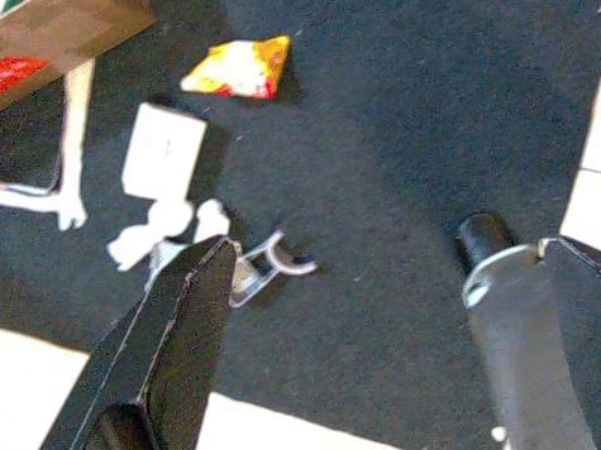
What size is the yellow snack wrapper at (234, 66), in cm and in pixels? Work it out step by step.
Physical size ~ 10.0 cm
Endpoints: (195, 66), (282, 66)
Size in pixels = 282 - 195 = 87 px
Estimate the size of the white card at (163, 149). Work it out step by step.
Physical size ~ 10.8 cm
Endpoints: (150, 199), (174, 110)
Size in pixels = sqrt((174 - 150)**2 + (199 - 110)**2) = 92 px
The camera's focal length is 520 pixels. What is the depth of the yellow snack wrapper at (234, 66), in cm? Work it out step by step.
Depth = focal length * physical size / size in pixels = 520 * 10.0 / 87 = 59.8 cm
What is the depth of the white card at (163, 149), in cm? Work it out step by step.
Depth = focal length * physical size / size in pixels = 520 * 10.8 / 92 = 61.0 cm
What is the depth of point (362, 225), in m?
0.630
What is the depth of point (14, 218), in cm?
69.6
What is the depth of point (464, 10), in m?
0.591
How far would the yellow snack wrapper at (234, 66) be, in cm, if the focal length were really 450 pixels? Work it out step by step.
Depth = focal length * physical size / size in pixels = 450 * 10.0 / 87 = 51.7 cm
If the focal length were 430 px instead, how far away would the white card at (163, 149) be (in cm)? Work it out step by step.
Depth = focal length * physical size / size in pixels = 430 * 10.8 / 92 = 50.5 cm
